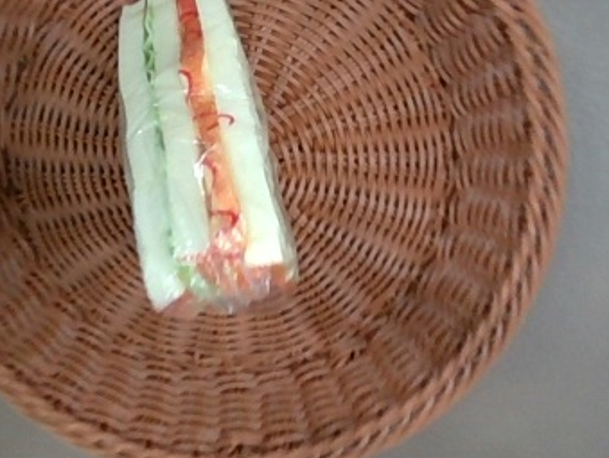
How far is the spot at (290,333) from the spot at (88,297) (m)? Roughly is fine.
0.11
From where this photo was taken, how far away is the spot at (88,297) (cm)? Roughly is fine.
35
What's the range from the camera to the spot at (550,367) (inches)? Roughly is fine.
15
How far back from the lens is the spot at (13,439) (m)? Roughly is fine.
0.39
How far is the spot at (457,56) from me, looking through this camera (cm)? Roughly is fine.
32
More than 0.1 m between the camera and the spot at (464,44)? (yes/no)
yes
